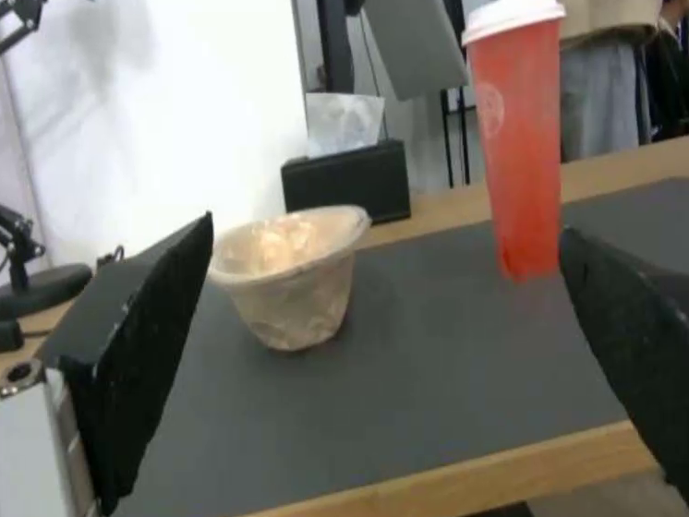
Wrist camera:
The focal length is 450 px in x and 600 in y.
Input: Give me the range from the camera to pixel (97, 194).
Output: 85.7 centimeters
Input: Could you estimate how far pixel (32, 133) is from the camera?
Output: 83.4 centimeters
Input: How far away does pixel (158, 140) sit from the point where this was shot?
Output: 84.4 centimeters
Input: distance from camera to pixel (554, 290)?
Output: 38.8 centimeters
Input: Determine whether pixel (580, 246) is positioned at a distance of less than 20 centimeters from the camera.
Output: Yep
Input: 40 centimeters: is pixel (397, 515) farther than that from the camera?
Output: Nope
